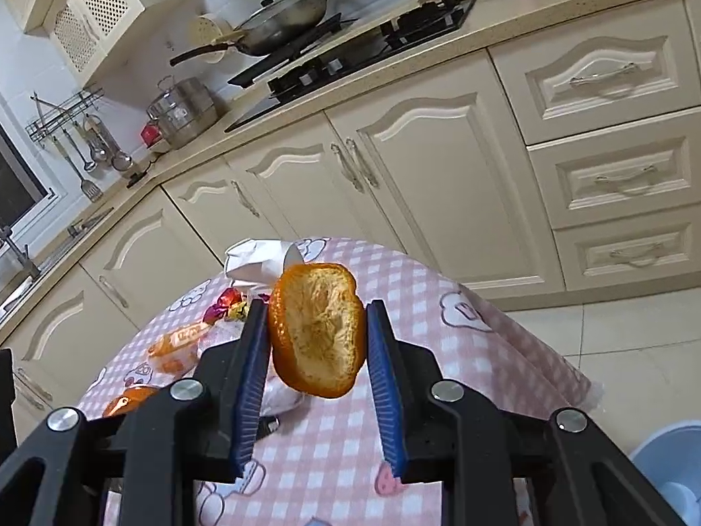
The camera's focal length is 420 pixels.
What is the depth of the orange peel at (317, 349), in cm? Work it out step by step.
Actual size: about 4.1 cm
Edge pixels: (317, 263), (317, 397)
Size in the image = 397 - 263 = 134 px
Distance = focal length * actual size / size in the image = 420 * 4.1 / 134 = 12.9 cm
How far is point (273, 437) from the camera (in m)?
0.29
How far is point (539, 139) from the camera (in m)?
0.74
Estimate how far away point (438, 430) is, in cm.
7.2
